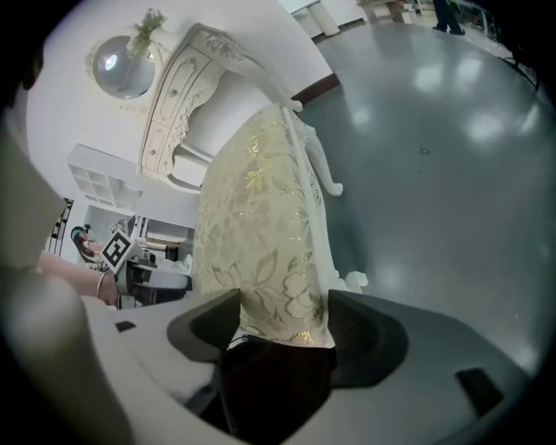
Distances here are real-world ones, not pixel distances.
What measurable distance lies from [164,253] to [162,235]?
98.0 cm

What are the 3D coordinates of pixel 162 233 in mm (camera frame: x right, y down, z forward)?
(-1641, 112, 1448)

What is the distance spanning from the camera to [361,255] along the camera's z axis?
40.4cm

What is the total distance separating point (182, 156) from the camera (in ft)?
3.14

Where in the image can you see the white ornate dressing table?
[187, 96]

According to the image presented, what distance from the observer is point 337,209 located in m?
0.50

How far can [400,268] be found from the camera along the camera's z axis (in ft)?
1.03

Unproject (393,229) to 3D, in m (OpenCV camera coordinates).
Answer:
(0.373, 0.012, 0.352)

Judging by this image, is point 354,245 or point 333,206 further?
point 333,206

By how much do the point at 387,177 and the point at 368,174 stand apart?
0.235 ft

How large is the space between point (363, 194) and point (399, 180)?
145mm

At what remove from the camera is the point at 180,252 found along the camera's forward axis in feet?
6.36

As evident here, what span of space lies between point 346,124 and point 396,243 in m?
0.61

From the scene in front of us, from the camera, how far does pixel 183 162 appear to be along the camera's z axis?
112.1 cm

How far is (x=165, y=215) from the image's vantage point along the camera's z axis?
1.18 m

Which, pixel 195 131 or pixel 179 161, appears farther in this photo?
pixel 179 161

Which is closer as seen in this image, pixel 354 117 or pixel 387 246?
pixel 387 246

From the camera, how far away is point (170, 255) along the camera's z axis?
1.98 metres

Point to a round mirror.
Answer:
(122, 65)
